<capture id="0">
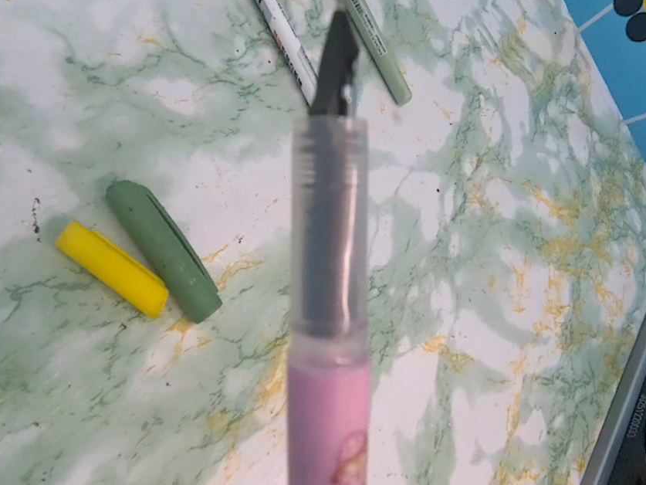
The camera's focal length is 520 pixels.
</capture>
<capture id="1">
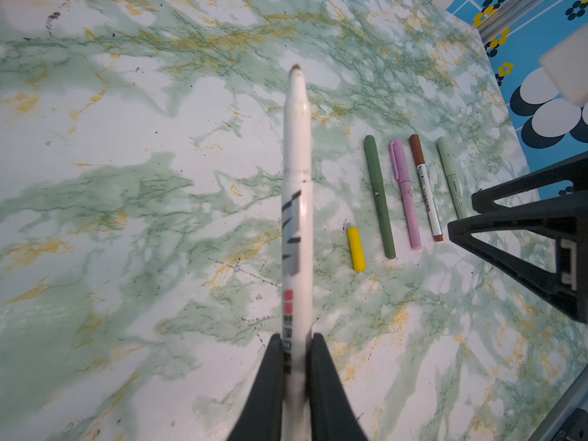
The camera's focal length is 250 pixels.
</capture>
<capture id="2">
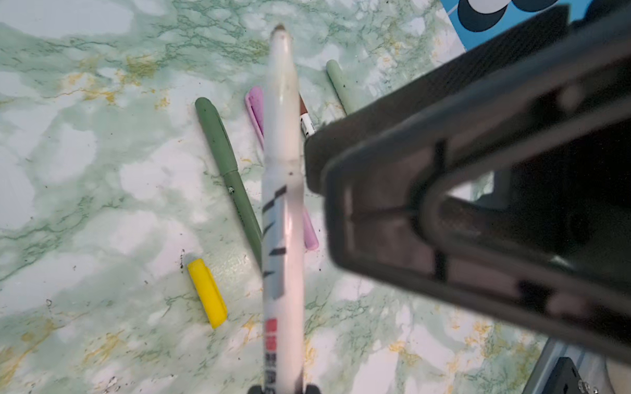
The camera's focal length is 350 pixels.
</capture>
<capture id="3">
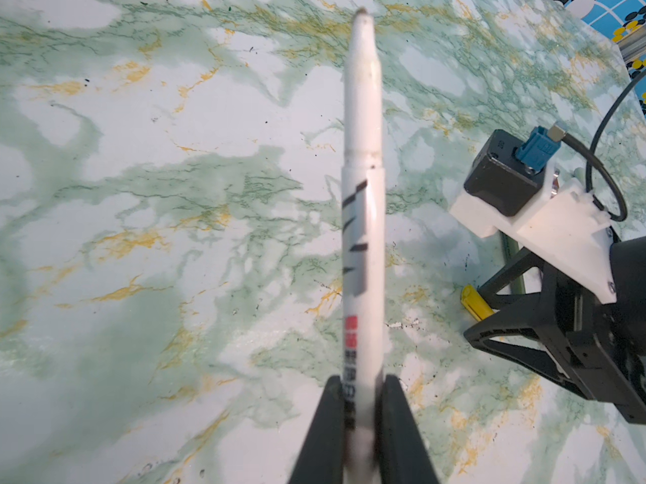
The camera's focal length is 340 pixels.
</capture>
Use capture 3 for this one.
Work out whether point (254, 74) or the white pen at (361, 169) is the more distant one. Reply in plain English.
Looking at point (254, 74) and the white pen at (361, 169), the one further back is point (254, 74).

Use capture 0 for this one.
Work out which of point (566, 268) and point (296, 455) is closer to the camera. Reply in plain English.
In the comparison between point (566, 268) and point (296, 455), the closer to the camera is point (296, 455).

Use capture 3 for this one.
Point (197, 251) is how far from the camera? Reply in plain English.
Point (197, 251) lies at roughly 0.192 metres from the camera.

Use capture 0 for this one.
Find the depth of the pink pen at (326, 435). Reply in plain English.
From where the picture was taken, the pink pen at (326, 435) is about 0.067 metres away.

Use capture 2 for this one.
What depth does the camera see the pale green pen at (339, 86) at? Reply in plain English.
From where the picture was taken, the pale green pen at (339, 86) is about 0.360 metres away.

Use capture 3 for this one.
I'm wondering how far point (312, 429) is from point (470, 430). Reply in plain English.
The 3D distance between point (470, 430) and point (312, 429) comes to 0.211 metres.

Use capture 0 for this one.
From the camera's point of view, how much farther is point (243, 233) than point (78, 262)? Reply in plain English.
Compared with point (78, 262), point (243, 233) is farther from the lens by 0.050 metres.

